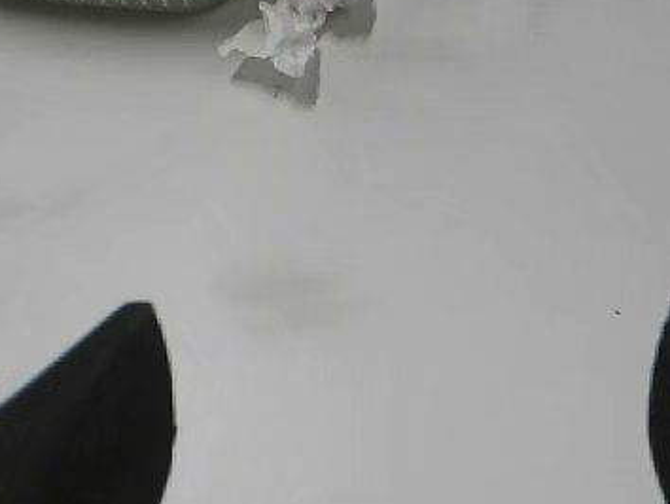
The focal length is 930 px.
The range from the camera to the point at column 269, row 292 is 14.8 in.
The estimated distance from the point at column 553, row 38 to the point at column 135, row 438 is 15.3 in.
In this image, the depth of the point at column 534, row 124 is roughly 16.5 in.
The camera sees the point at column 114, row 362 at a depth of 4.1 in.
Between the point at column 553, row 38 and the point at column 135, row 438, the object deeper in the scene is the point at column 553, row 38.
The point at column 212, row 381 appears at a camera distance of 14.0 in.
